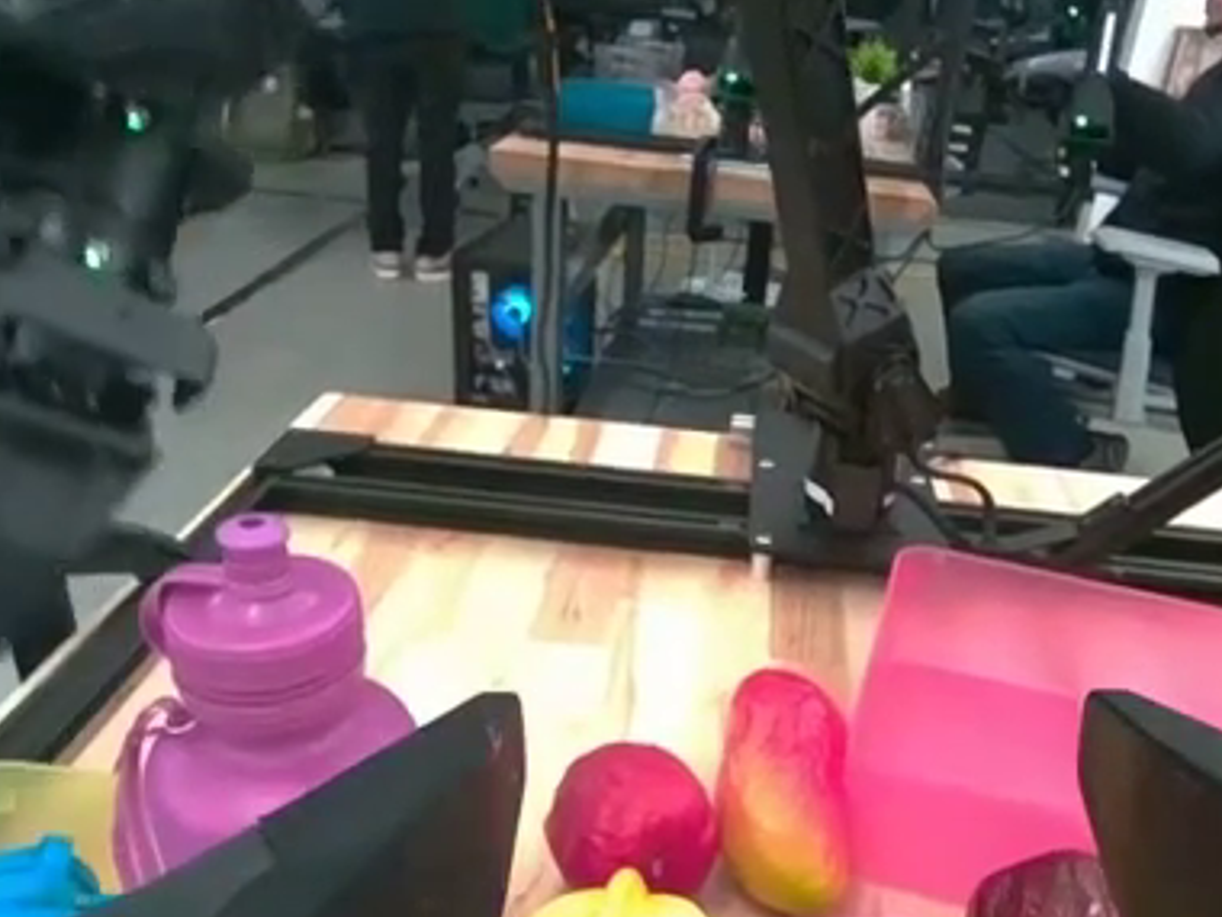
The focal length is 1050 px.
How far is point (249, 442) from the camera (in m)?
2.498
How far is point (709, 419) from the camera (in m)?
2.327
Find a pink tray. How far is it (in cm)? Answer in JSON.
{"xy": [1008, 638], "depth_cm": 55.0}
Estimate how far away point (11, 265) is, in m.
0.284
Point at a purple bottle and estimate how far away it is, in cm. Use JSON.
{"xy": [278, 712], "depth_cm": 25.2}
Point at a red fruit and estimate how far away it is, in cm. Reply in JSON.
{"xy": [635, 818], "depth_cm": 38.1}
